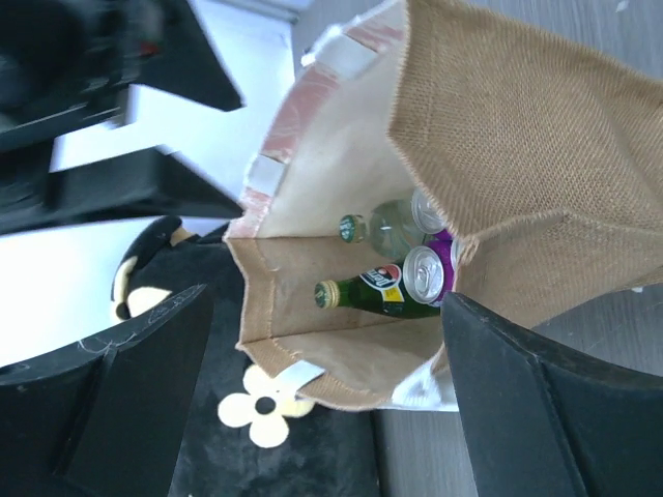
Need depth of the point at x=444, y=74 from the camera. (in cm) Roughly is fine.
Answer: 21 centimeters.
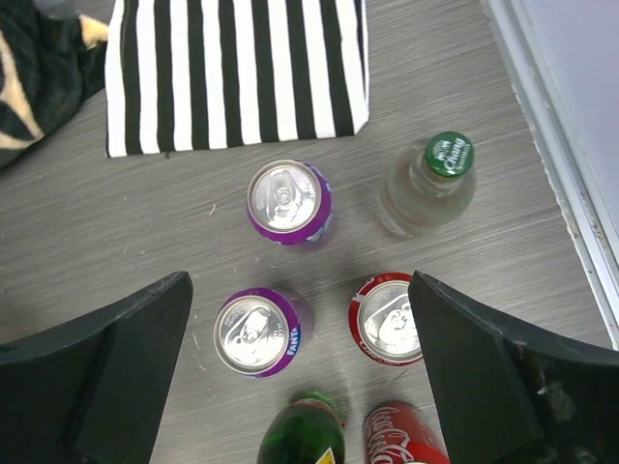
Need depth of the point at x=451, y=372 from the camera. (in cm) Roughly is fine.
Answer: 11 centimeters.
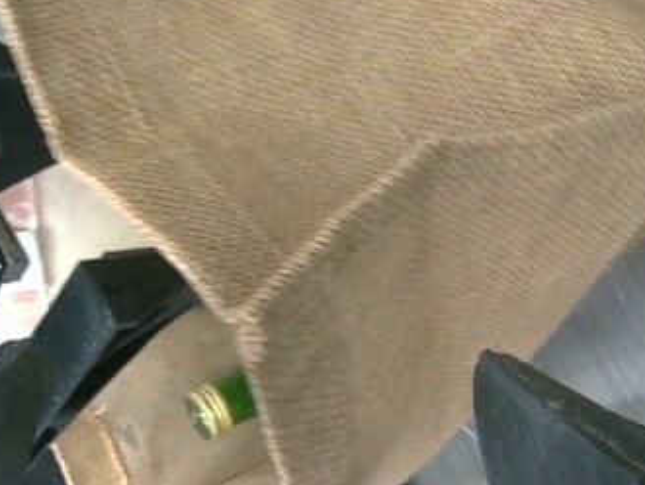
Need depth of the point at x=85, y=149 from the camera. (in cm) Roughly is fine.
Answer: 19 centimeters.
